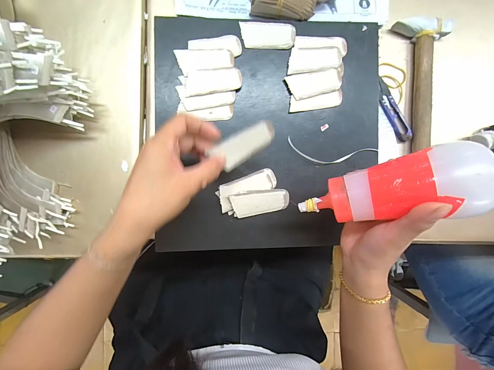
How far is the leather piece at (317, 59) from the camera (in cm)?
32.8
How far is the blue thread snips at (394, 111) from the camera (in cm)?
36.3
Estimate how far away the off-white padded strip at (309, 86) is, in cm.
32.9
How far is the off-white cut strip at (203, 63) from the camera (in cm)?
31.7
